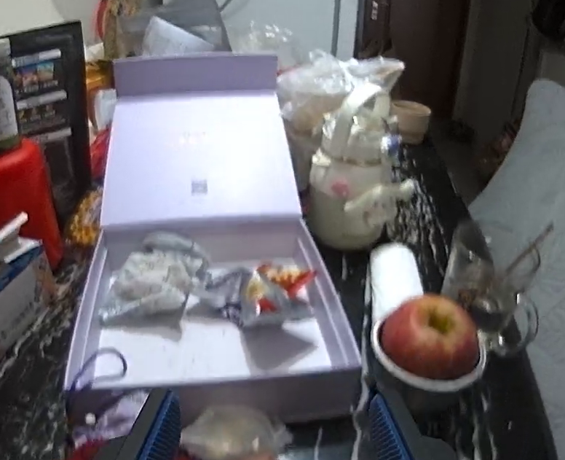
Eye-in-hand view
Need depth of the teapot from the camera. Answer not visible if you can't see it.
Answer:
About 0.487m.
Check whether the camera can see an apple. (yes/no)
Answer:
Yes.
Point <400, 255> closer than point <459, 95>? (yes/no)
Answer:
Yes.
